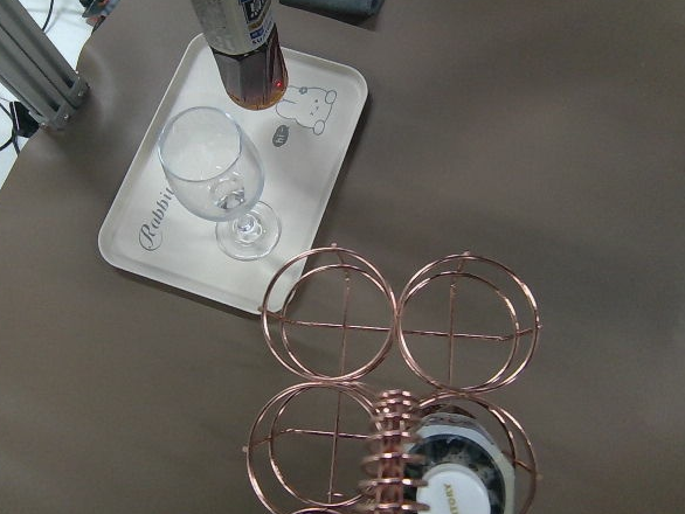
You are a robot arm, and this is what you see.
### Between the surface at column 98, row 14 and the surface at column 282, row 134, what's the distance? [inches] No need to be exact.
14

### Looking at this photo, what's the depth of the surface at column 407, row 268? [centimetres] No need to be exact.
58

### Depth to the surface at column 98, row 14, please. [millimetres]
749

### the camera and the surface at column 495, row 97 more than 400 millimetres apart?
yes

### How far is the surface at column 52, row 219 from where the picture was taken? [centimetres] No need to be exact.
59

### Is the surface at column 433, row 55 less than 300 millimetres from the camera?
no

